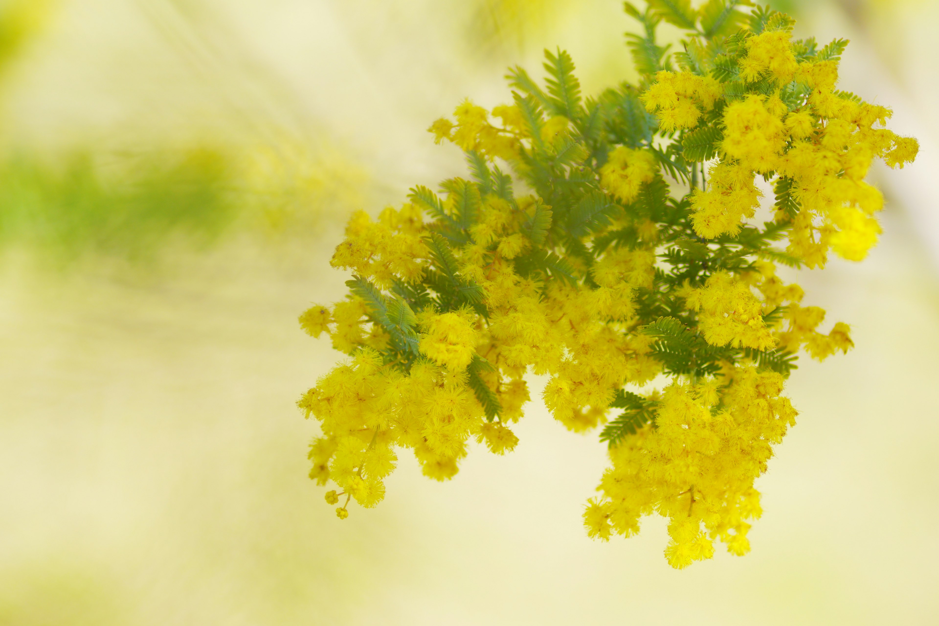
**open gripper how much for the green leaflet at (389, 316)?**
8 mm.

**From this vantage point, how far off is the green leaflet at (389, 316)?**
141 mm.

